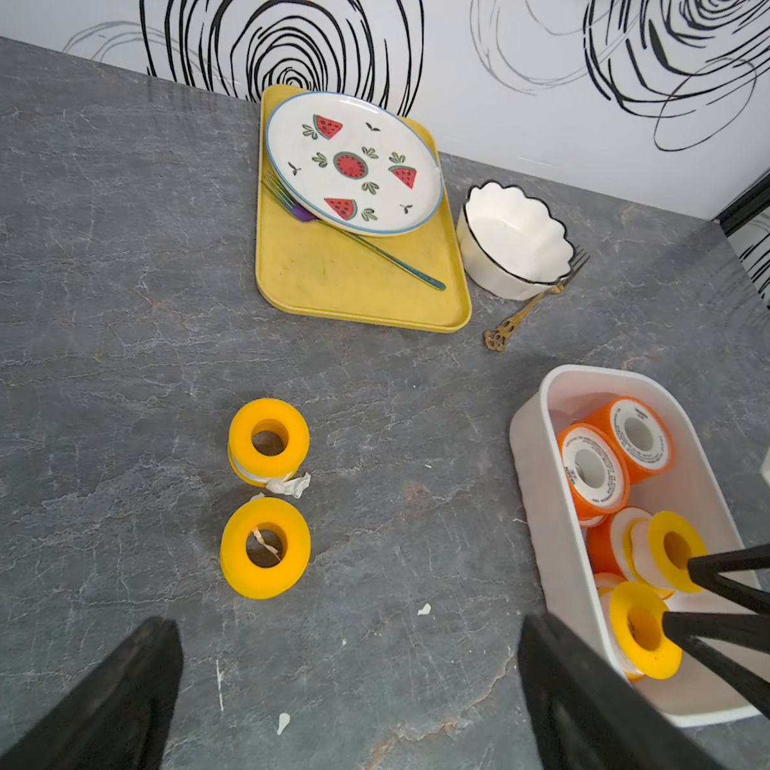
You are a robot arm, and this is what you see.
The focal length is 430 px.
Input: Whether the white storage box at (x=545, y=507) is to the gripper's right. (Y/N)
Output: Y
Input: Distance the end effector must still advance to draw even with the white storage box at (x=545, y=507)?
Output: I'd say 20.3 cm.
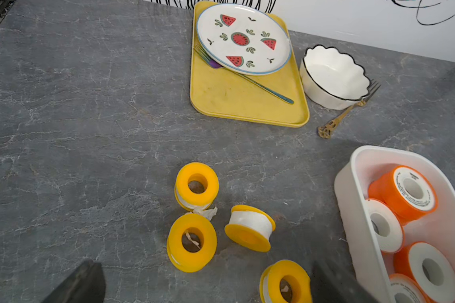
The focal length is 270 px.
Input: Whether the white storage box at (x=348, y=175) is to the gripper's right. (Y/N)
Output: Y
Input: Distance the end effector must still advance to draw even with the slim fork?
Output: I'd say 42.0 cm.
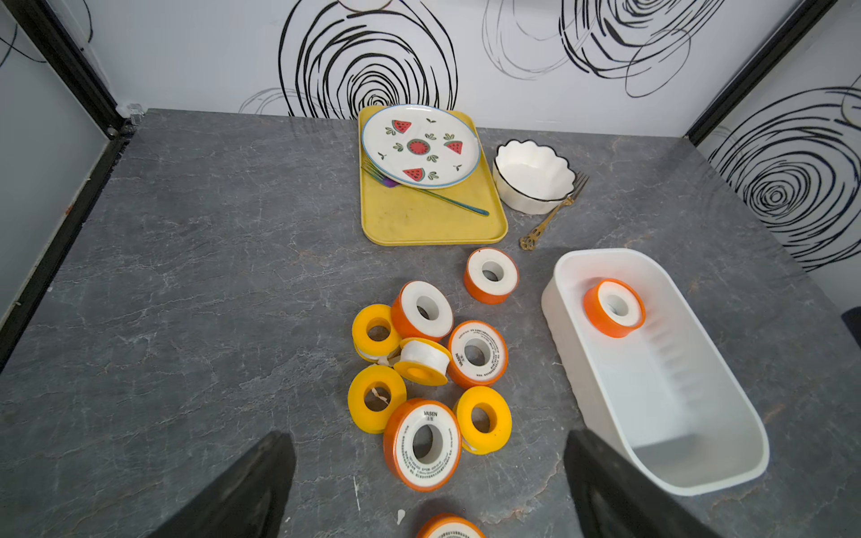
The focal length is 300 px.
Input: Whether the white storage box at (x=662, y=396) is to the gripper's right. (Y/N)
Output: Y
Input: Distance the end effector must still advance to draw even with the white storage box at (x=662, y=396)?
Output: I'd say 20.1 cm.
